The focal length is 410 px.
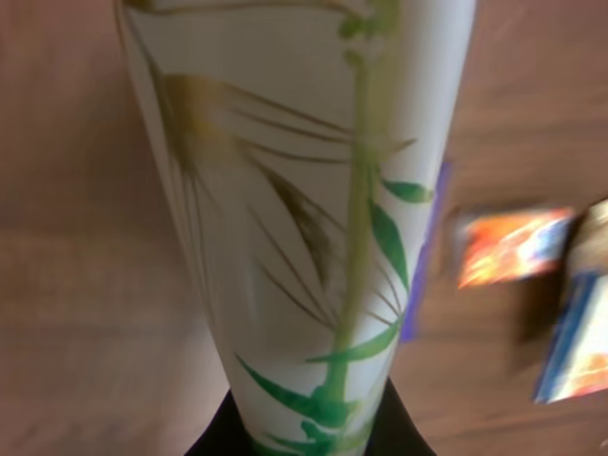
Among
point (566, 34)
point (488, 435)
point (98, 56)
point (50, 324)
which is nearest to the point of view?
point (98, 56)

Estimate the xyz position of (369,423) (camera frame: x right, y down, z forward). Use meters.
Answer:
(0.010, 0.030, 0.063)

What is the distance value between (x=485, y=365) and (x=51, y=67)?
1.294 feet

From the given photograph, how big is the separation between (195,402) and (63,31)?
0.28m

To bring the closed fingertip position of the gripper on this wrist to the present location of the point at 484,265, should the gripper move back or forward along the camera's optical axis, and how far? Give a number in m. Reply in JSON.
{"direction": "forward", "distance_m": 0.197}

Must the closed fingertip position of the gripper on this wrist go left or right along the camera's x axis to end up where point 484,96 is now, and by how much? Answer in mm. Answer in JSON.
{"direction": "right", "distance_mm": 125}

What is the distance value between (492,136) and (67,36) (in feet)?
0.93

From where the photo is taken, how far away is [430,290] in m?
0.33

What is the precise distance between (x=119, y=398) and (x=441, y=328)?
26.4cm

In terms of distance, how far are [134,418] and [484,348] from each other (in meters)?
0.30

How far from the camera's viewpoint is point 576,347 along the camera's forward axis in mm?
288

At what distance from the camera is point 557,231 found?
0.29 metres

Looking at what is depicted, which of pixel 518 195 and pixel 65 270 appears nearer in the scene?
pixel 65 270

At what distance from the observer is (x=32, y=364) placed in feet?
1.00

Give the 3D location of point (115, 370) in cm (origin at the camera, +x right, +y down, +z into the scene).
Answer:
(-14.4, 10.9, 31.4)

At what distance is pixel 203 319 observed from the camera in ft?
1.02

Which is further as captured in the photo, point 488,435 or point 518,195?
point 488,435

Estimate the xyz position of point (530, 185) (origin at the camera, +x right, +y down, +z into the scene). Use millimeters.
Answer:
(170, -32, 307)

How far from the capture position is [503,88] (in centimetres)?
28.2

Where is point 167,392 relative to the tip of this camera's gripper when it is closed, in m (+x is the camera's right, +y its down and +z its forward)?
(-0.108, 0.097, 0.231)

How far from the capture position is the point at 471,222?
0.29 m

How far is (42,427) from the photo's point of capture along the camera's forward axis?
323 mm

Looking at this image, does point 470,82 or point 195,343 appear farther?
point 195,343

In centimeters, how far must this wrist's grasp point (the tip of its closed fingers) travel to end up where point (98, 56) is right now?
23.9

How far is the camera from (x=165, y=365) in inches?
12.52

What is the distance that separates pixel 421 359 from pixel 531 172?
6.79 inches

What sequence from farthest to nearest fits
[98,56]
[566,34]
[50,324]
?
[50,324]
[566,34]
[98,56]
